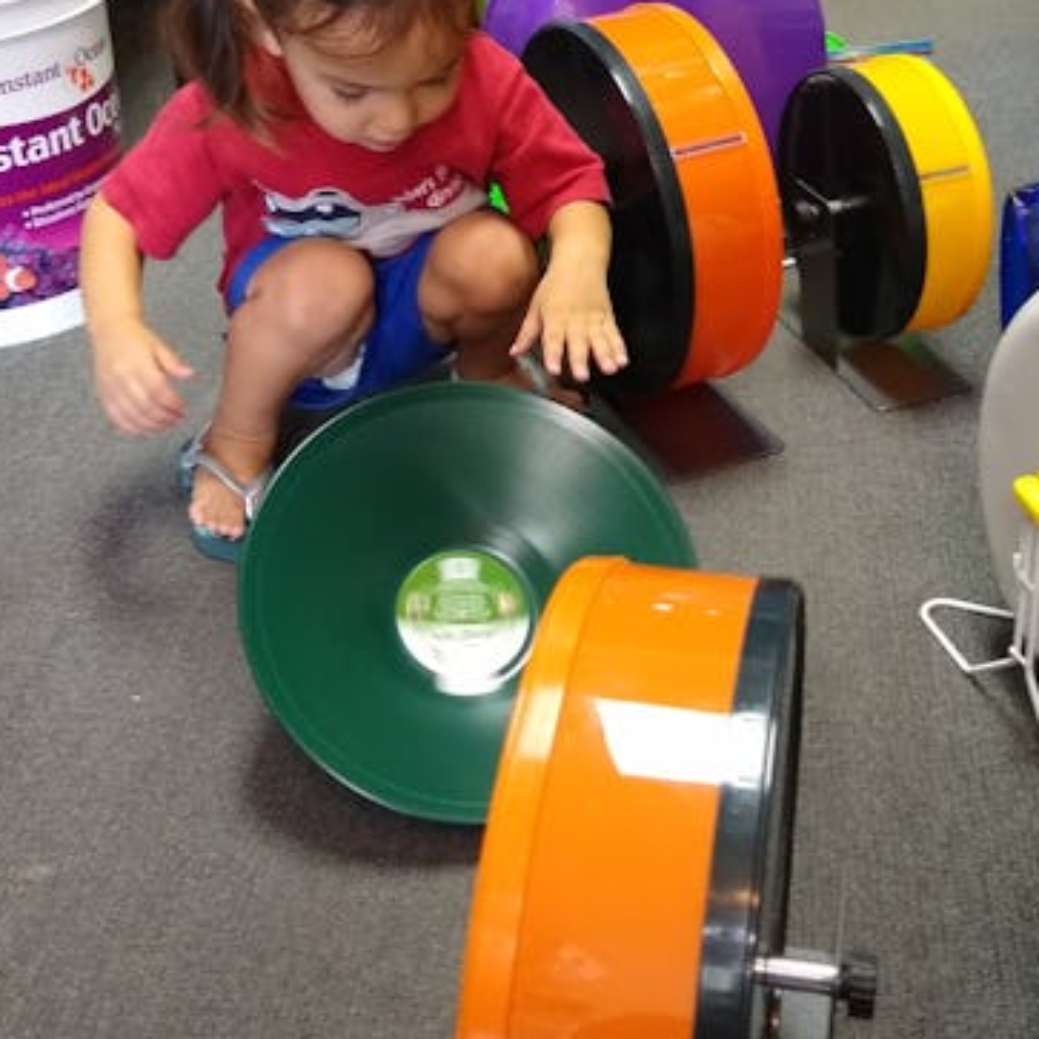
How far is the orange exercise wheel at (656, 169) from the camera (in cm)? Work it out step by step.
Endpoints: (619, 12), (731, 376)
True size ≈ 28.4 cm
Apparent size = √((731 - 619)² + (376 - 12)²) = 381 px
Focal length ≈ 1550 px
Distance from the camera = focal length · true size / apparent size = 1550 · 28.4 / 381 = 115.5 cm
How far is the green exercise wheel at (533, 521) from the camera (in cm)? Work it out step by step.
Endpoints: (582, 414), (306, 757)
True size ≈ 27.2 cm
Apparent size = √((582 - 306)² + (757 - 414)²) = 440 px
Distance from the camera = focal length · true size / apparent size = 1550 · 27.2 / 440 = 95.8 cm
